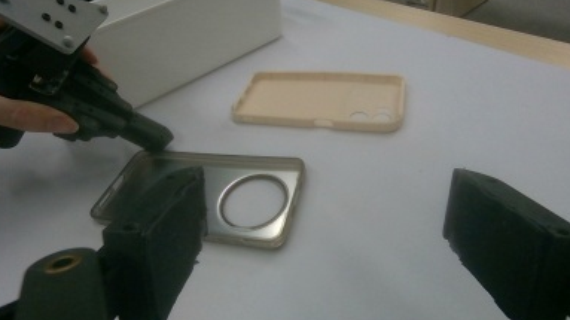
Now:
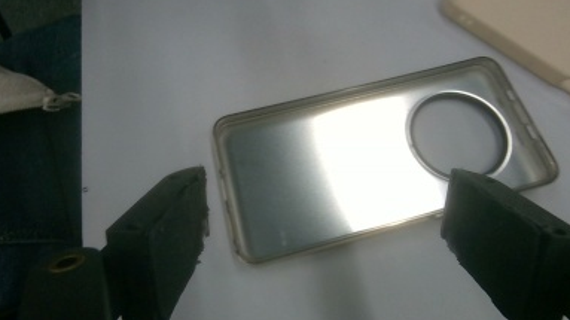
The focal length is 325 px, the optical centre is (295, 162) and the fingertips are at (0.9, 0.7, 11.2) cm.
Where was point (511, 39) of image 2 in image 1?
[275, 116]
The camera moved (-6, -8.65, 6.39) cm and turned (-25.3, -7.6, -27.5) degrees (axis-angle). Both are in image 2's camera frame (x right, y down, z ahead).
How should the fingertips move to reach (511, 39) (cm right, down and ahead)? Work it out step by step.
Same point in image 1: (275, 116)
Lens distortion: small
With the camera's turn undone = (275, 116) rotated by (25.3, 7.6, 27.5) degrees = (384, -40)
Parallax in x = 384 - 511 = -127 px
Pixels from centre = 384 - 295 = 89 px
Depth = (focal length · move right - pixels from centre · move ahead) / parallax = (325 · (-6) - 89 · 6.39) / (-127) = (-1950 - 568.71) / (-127) = -2518.71 / (-127) = 19.8 cm
Right of the camera ≈ 13.3 cm
Down from the camera ≈ -7.6 cm
Offset = (right, down, depth) - fingertips = (13.3, -7.6, 19.8) - (0.9, 0.7, 11.2) = (12.4, -8.3, 8.6) cm
Between the fingers? no
